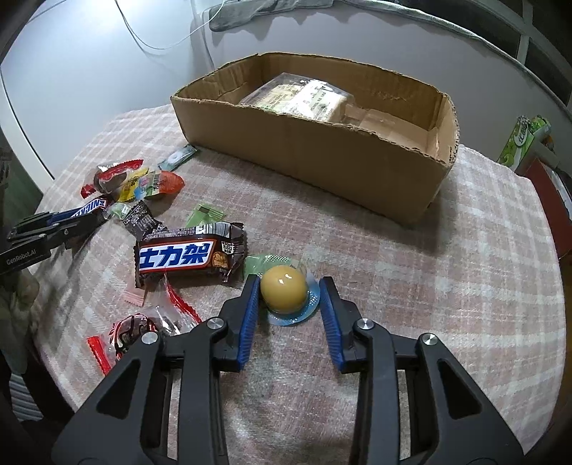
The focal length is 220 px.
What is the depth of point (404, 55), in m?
0.404
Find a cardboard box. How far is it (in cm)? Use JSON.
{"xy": [376, 165], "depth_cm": 12.0}
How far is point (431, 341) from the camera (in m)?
0.060
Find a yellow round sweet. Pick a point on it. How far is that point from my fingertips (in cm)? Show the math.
Where the fingertips would meet: pixel (288, 287), depth ≈ 12.9 cm
Yellow round sweet: pixel (282, 284), depth ≈ 11.1 cm
Ahead = object depth - fingertip depth = 11.1 - 12.9 = -1.8 cm
Right of the fingertips ≈ -0.3 cm
Down from the fingertips ≈ -0.6 cm
Total distance = √(ahead² + right² + down²) = √((-1.8)² + (-0.3)² + (-0.6)²) = 1.9 cm
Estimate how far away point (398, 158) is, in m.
0.107
